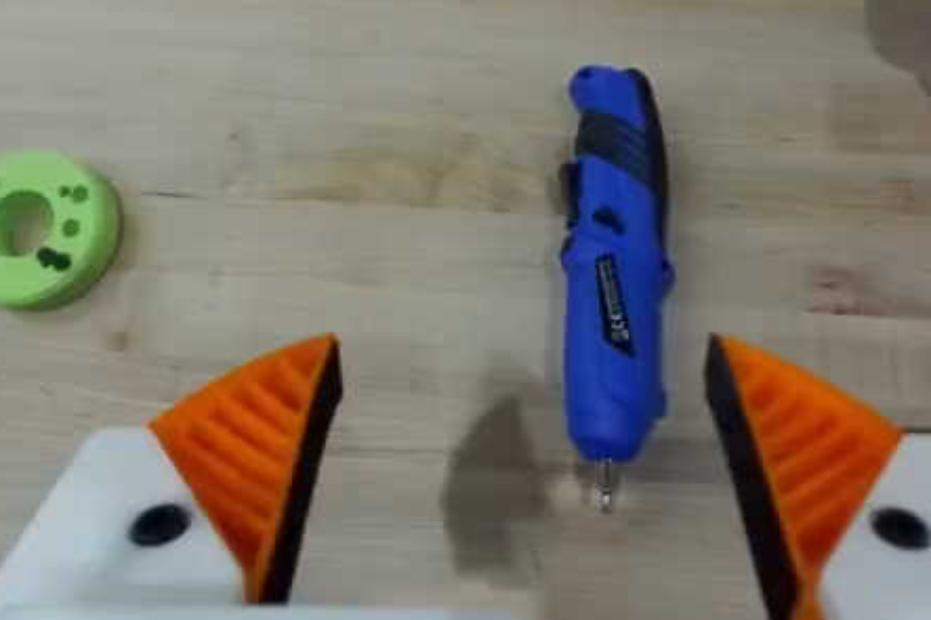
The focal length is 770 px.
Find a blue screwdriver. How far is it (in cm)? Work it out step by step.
Position in the image: (616, 175)
Opposite edges: (613, 70), (619, 469)
Size in pixels = √((619 − 613)² + (469 − 70)²) = 399 px
True size ≈ 20.5 cm
Distance from the camera = focal length × true size ÷ size in pixels = 770 × 20.5 ÷ 399 = 39.6 cm
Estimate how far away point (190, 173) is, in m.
0.437
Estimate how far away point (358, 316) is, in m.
0.415
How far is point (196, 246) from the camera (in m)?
0.427
